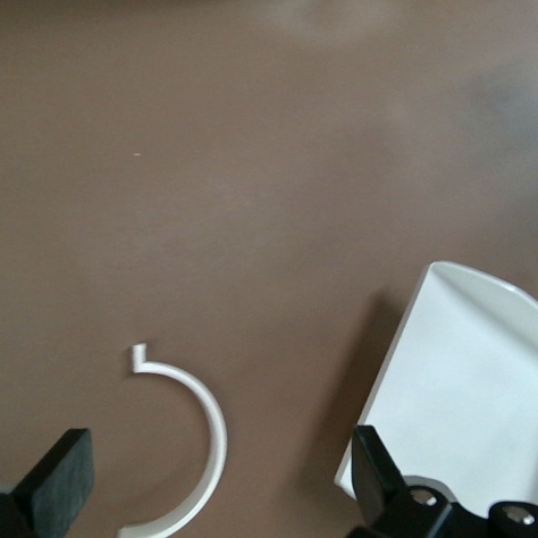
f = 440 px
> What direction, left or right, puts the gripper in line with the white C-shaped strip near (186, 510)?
left
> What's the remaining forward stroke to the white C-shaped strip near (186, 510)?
approx. 23.8 cm
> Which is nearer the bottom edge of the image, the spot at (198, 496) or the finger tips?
the spot at (198, 496)
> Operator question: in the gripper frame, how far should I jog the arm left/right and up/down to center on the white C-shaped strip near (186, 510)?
left: 5.3 cm, then down: 18.9 cm
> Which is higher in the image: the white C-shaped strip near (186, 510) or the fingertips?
the fingertips
